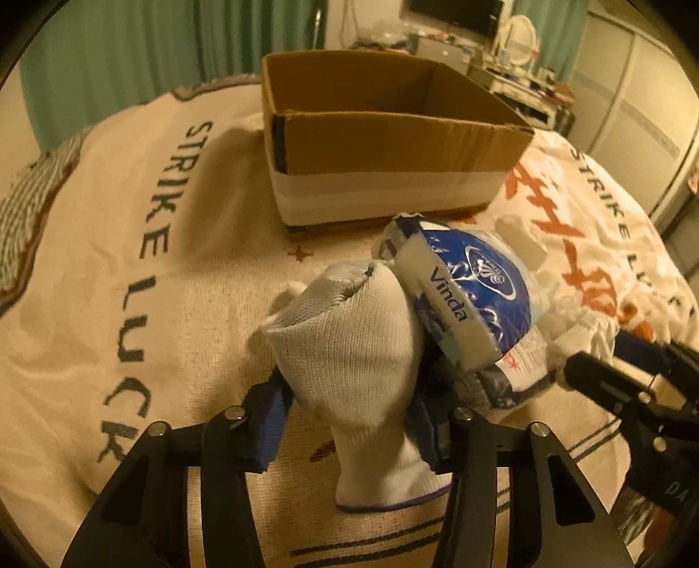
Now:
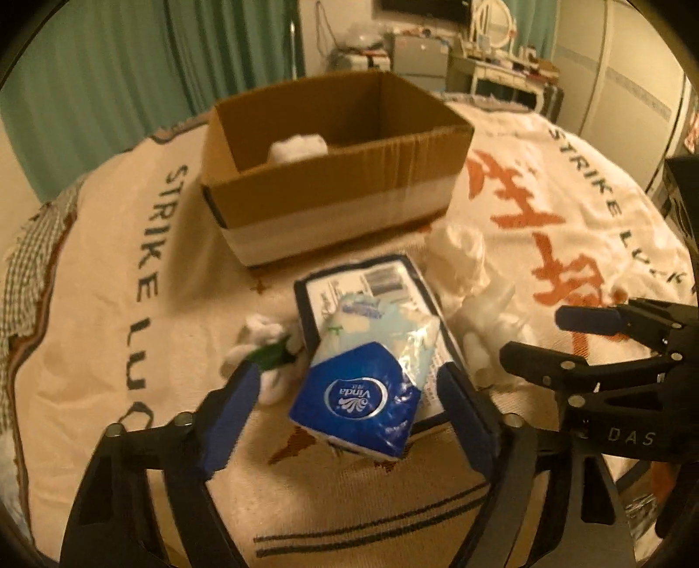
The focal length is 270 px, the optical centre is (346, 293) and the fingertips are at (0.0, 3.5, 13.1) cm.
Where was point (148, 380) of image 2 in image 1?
[147, 352]
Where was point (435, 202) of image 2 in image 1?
[487, 194]
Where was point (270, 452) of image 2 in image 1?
[312, 447]
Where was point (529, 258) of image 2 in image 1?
[560, 263]
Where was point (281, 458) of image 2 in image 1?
[325, 453]
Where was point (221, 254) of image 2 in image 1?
[252, 213]
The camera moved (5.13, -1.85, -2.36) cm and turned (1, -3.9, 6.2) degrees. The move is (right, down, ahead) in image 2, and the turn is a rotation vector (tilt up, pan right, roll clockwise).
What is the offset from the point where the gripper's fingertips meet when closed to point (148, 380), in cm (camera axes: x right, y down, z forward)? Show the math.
Same point in image 1: (147, 352)
Lens distortion: too large to triangulate
Estimated depth ~ 19.1 cm
Right of the camera ~ -18.3 cm
Down from the camera ~ 8.1 cm
From the fingertips = (right, down, depth) - fingertips = (-18.3, 8.1, 19.1) - (0.0, 3.5, 13.1) = (-18.3, 4.6, 6.0) cm
Is that point where the fingertips would close? no
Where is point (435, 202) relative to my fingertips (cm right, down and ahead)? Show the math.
Same point in image 1: (487, 194)
Lens distortion: too large to triangulate
Estimated depth ~ 23.4 cm
Right of the camera ~ 8.4 cm
Down from the camera ~ -8.6 cm
From the fingertips = (right, down, depth) - fingertips = (8.4, -8.6, 23.4) - (0.0, 3.5, 13.1) = (8.4, -12.1, 10.3) cm
Is that point where the fingertips would close? no
